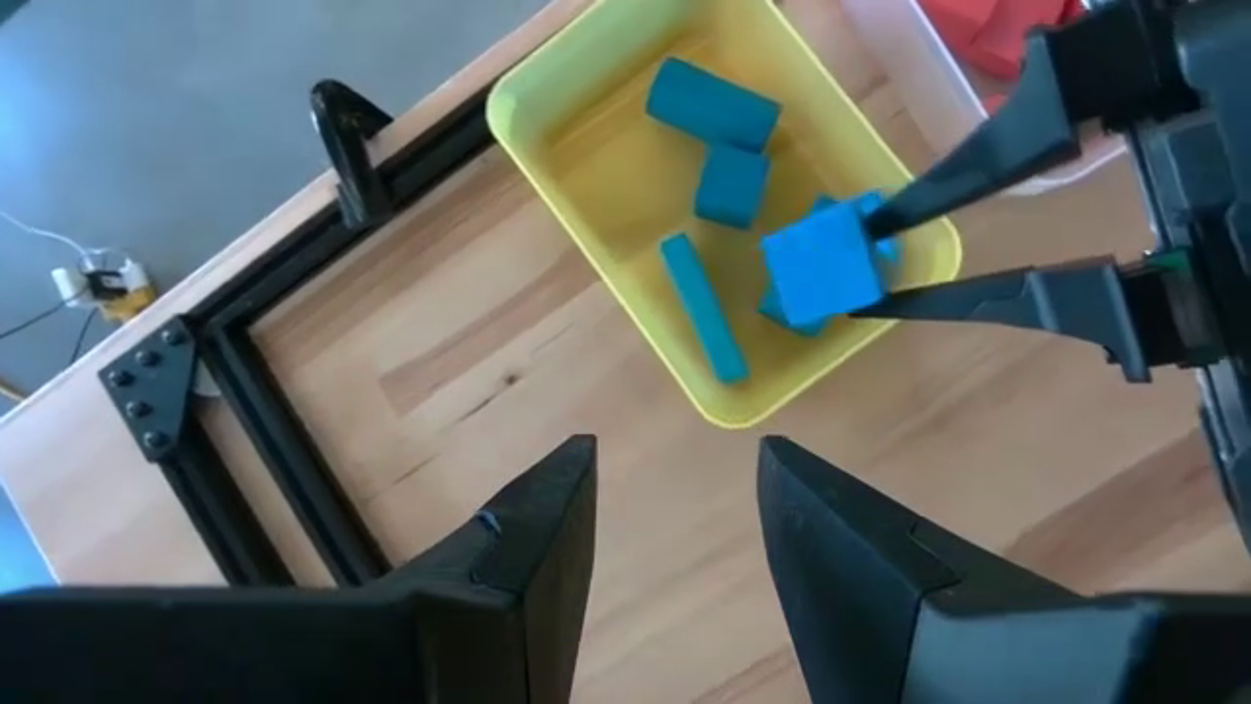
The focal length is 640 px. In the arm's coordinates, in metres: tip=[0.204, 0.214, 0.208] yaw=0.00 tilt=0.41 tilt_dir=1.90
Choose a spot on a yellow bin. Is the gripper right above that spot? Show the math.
Yellow bin: pixel (585, 196)
Where the gripper would land: (709, 418)
Gap right in the picture: about -0.064 m
Gap up in the picture: about 0.112 m
Picture right, in the arm's axes = (cos(yaw), sin(yaw)) = (cos(0.00), sin(0.00)) = (1.000, 0.000)
Picture up, in the arm's axes = (-sin(yaw), cos(yaw)) = (0.000, 1.000)
Move = gap right * picture right + gap up * picture up = -0.064 * (1.000, 0.000) + 0.112 * (0.000, 1.000) = (-0.064, 0.112) m
Goal = tip + move = (0.204, 0.214) + (-0.064, 0.112) = (0.140, 0.326) m
Distance to move = sqrt((-0.064)^2 + 0.112^2) = 0.129 m
Lined up (within 0.02 m)? 0.129 >= 0.02, so no
